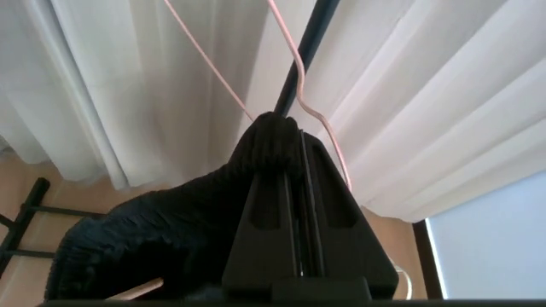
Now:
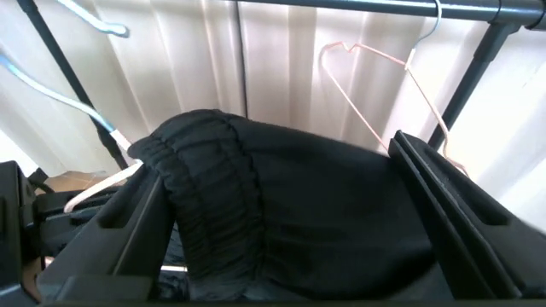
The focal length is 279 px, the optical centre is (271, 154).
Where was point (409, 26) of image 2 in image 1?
out of view
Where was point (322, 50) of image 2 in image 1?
out of view
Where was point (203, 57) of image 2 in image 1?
out of view
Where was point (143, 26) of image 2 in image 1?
out of view
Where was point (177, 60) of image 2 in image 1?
out of view
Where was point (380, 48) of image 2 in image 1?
out of view
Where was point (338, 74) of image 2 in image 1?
out of view
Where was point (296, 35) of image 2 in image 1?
out of view
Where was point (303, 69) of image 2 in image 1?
out of view
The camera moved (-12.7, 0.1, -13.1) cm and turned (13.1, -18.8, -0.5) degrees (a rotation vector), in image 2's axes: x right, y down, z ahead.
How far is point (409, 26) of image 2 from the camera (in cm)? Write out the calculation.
Same point in image 1: out of view, so can't triangulate
Depth by eye: about 55.3 cm
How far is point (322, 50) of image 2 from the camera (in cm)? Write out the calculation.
Same point in image 1: out of view, so can't triangulate
Depth by eye: about 63.3 cm
